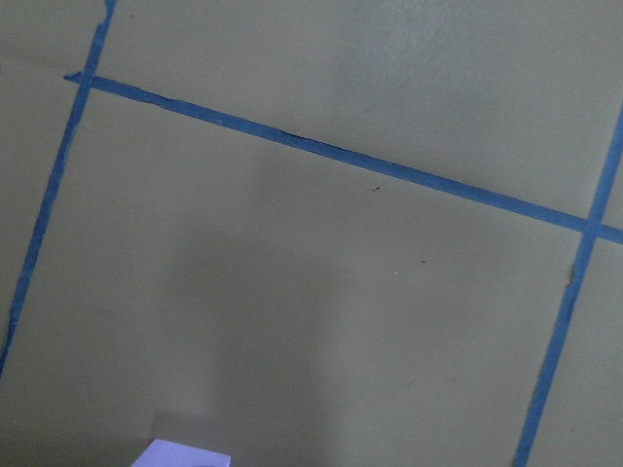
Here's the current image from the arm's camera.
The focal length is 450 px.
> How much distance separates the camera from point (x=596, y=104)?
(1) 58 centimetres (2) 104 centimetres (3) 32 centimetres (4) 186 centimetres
3
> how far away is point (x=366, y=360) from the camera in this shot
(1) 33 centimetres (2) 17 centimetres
1
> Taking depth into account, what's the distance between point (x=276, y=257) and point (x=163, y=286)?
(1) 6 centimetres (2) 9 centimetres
2
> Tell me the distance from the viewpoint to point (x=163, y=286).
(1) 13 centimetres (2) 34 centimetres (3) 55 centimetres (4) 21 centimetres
2
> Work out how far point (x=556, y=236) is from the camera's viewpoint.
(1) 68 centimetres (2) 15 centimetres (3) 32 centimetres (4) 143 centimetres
3
